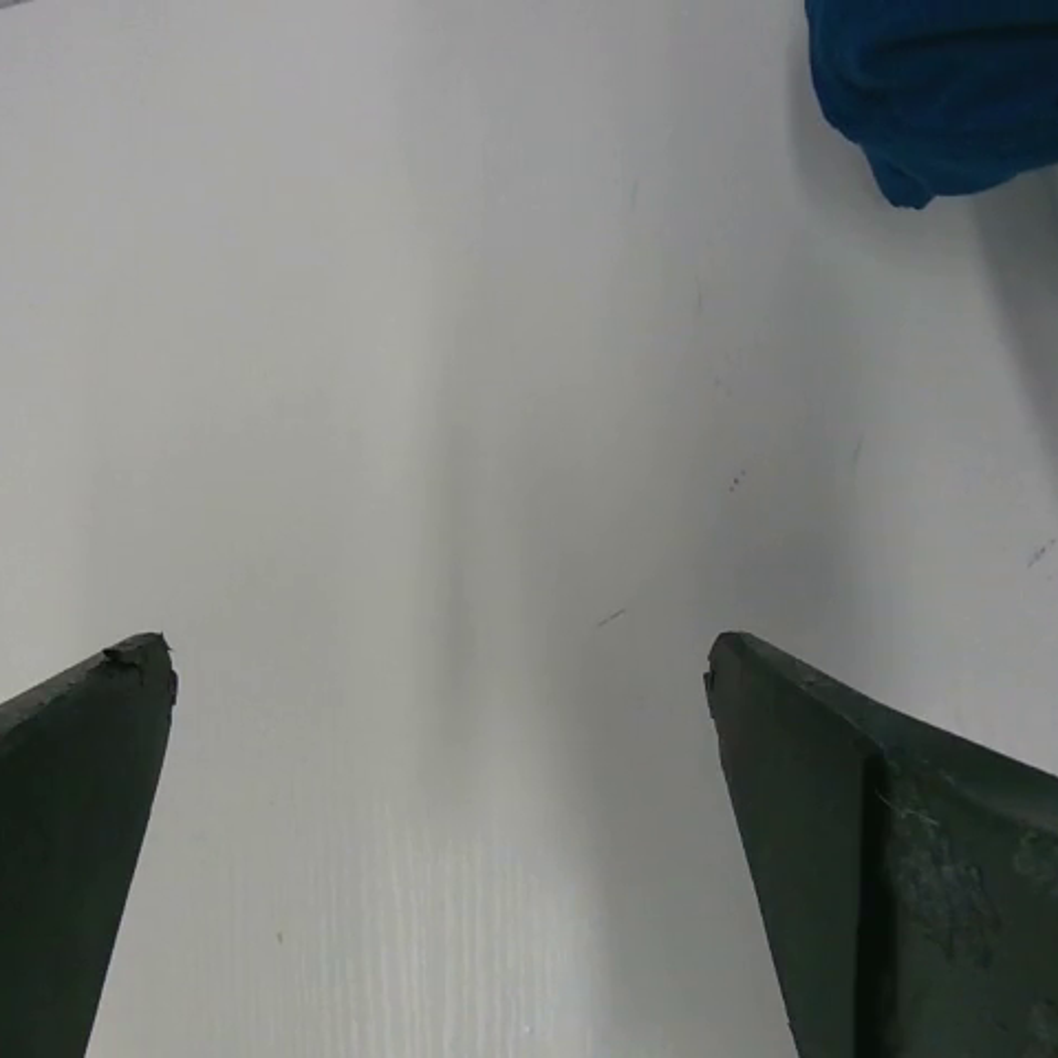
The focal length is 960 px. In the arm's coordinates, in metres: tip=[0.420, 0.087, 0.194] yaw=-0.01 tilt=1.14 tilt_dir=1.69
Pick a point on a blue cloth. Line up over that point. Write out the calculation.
Blue cloth: pixel (975, 89)
Where the gripper would land: (593, 721)
Error right in the image ≈ 0.110 m
Error up in the image ≈ 0.137 m
Image right, in the arm's axes = (cos(yaw), sin(yaw)) = (cos(-0.01), sin(-0.01)) = (1.000, -0.010)
Image up, in the arm's axes = (-sin(yaw), cos(yaw)) = (0.010, 1.000)
Move = error right * image right + error up * image up = 0.110 * (1.000, -0.010) + 0.137 * (0.010, 1.000) = (0.111, 0.136) m
Target = tip + move = (0.420, 0.087) + (0.111, 0.136) = (0.531, 0.223) m
Length of the move = sqrt(0.111^2 + 0.136^2) = 0.176 m
Lined up before the move (within 0.02 m)? 0.176 >= 0.02, so no
